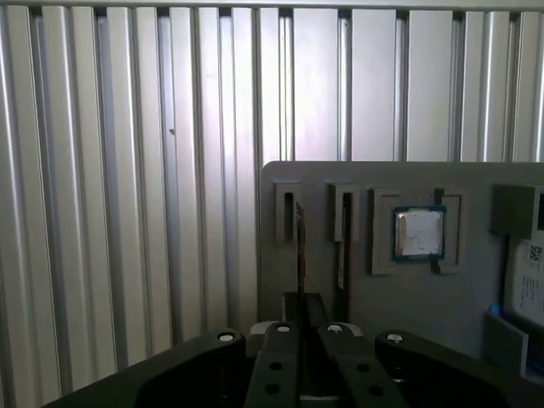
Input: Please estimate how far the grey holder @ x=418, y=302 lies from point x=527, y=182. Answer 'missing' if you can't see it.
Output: The distance is about 4.4 inches.
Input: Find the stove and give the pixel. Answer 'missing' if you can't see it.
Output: missing
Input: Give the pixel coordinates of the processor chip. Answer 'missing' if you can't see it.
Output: x=419, y=233
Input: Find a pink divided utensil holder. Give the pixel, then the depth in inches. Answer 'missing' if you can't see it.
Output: missing
